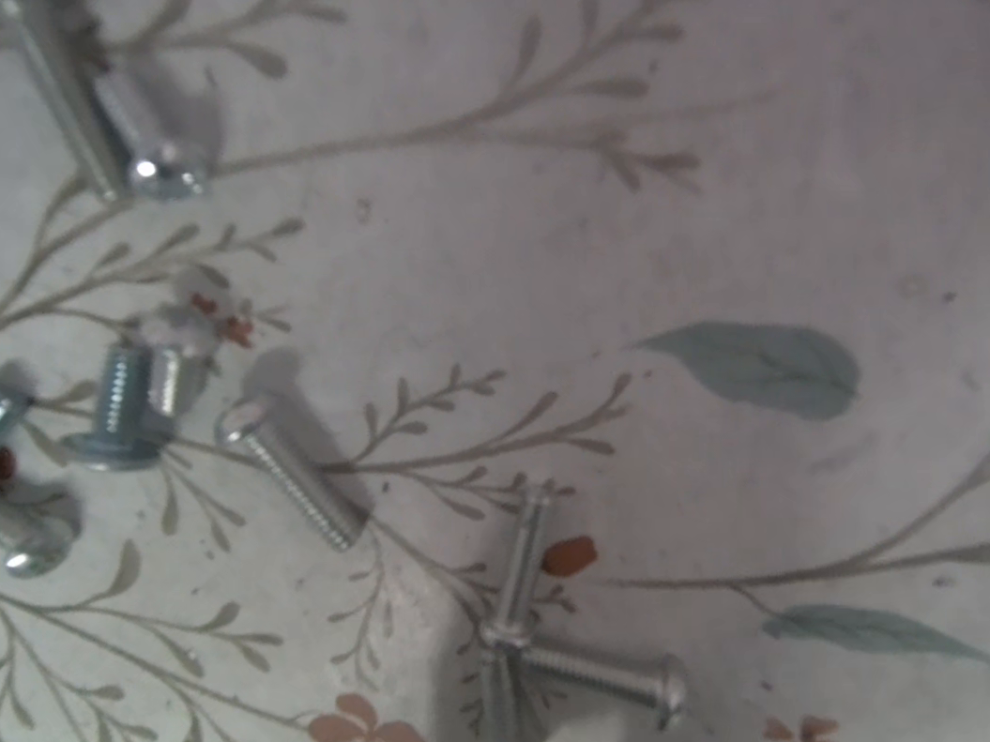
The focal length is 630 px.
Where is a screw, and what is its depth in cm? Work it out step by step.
Pixel: (248, 429)
Endpoints: (230, 408), (361, 526)
Apparent size = √((361 - 230)² + (526 - 408)²) = 176 px
Actual size ≈ 2.3 cm
Distance = focal length × actual size / apparent size = 630 × 2.3 / 176 = 8.2 cm
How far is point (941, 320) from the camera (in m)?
0.074
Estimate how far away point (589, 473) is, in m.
0.086
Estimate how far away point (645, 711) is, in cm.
9.8
